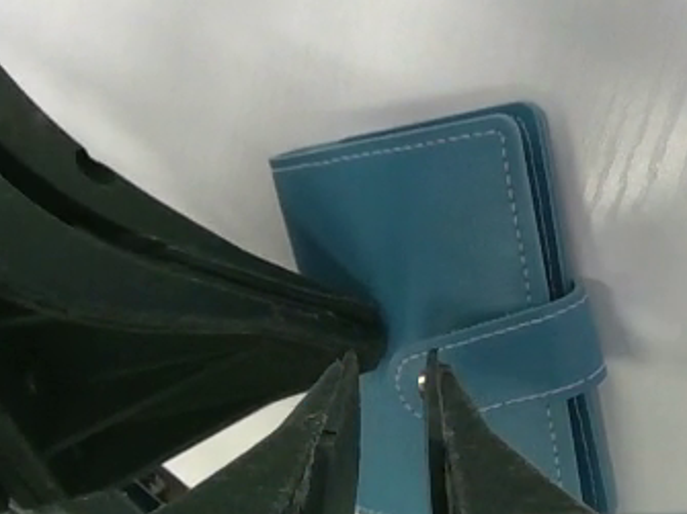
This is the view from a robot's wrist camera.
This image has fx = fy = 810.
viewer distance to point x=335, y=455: 10 centimetres
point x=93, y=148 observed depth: 29 centimetres
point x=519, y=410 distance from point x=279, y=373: 6 centimetres
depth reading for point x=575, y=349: 17 centimetres
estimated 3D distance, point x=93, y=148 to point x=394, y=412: 15 centimetres
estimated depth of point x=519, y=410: 18 centimetres
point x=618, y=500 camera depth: 19 centimetres
